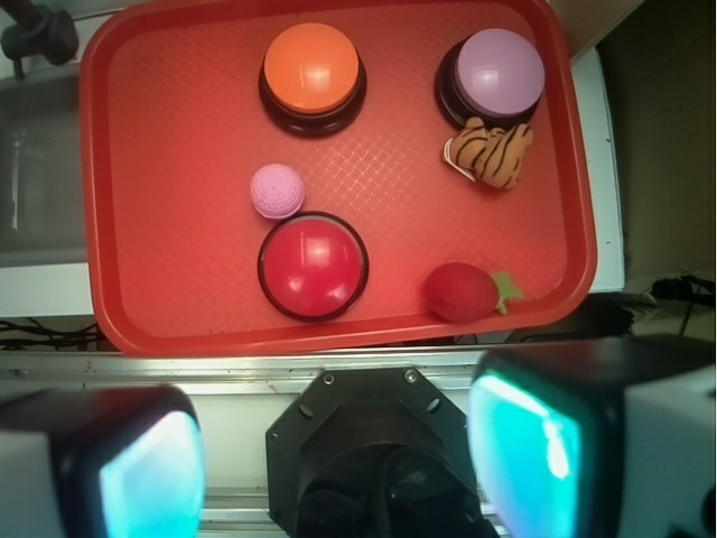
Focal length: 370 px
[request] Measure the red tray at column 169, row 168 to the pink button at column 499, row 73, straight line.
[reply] 27.9 cm.
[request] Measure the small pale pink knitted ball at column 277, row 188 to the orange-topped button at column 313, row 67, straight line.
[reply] 9.6 cm.
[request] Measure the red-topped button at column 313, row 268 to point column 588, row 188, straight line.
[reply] 24.9 cm.
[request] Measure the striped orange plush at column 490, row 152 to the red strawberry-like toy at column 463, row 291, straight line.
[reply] 11.1 cm.
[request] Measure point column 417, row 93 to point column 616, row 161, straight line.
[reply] 20.0 cm.
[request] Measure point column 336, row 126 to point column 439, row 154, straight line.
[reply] 9.1 cm.
